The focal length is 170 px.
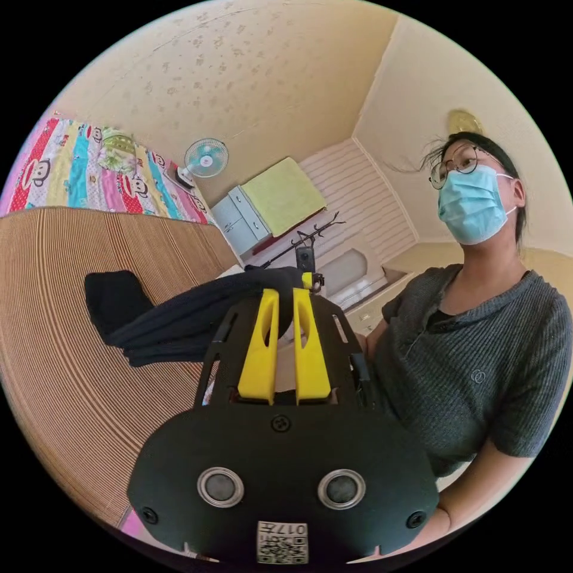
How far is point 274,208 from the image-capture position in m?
2.213

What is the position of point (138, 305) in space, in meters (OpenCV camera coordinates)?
(-0.494, 0.046, 0.415)

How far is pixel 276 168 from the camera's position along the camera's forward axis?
6.939ft

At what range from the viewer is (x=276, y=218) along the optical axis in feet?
7.337

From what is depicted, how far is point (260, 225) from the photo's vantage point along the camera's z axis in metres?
2.203

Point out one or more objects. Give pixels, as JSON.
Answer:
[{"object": "striped cartoon bedsheet", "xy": [89, 173]}, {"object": "ribbed straw mat", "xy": [71, 358]}, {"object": "black pants", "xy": [179, 322]}, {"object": "small fan", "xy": [206, 158]}]

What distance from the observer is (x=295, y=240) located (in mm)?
2573

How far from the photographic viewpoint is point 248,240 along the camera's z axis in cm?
224.5

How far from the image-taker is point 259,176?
212.8 cm

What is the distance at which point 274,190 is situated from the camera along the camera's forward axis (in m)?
2.171
